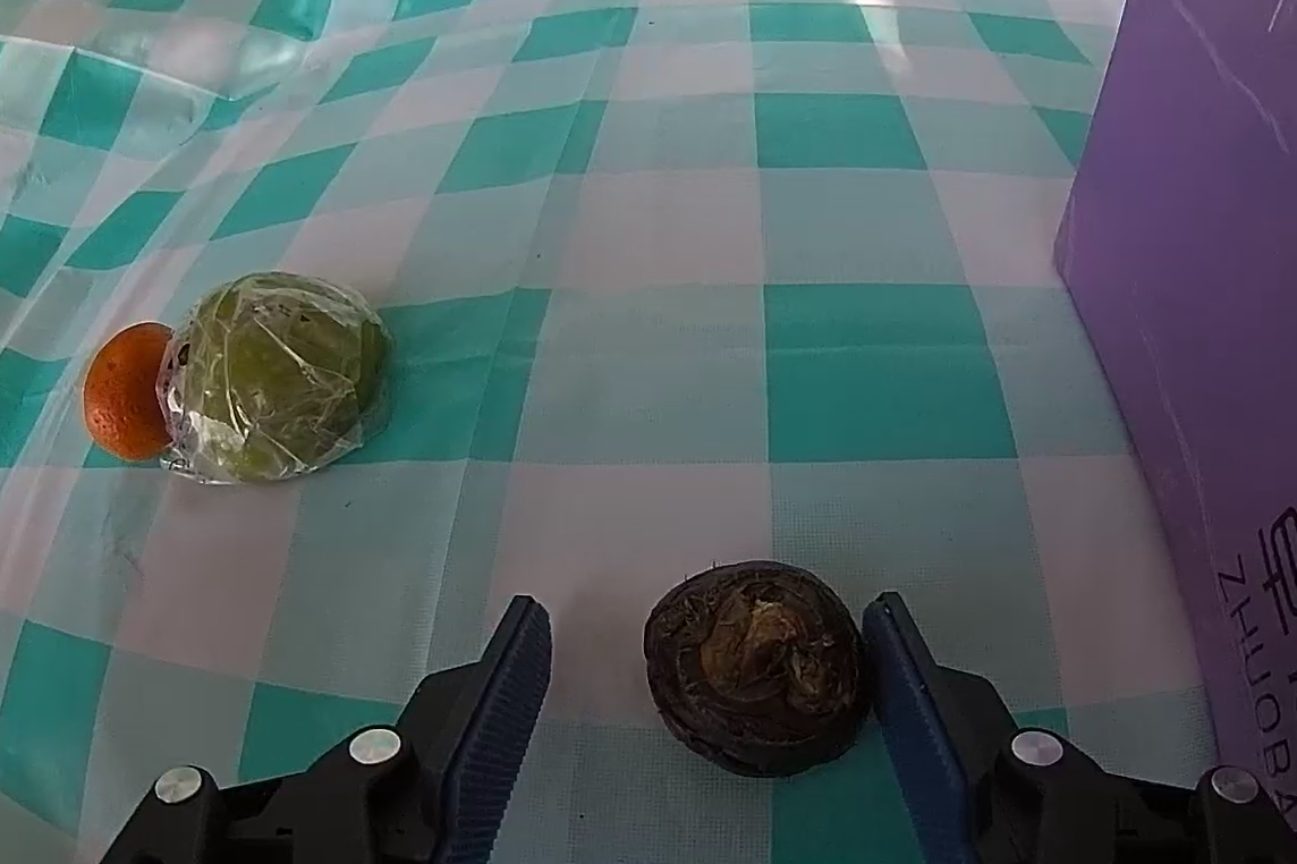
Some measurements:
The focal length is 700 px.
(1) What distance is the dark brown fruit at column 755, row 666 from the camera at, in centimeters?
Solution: 10.2 centimeters
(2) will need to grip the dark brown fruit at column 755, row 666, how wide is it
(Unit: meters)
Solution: 0.034 meters
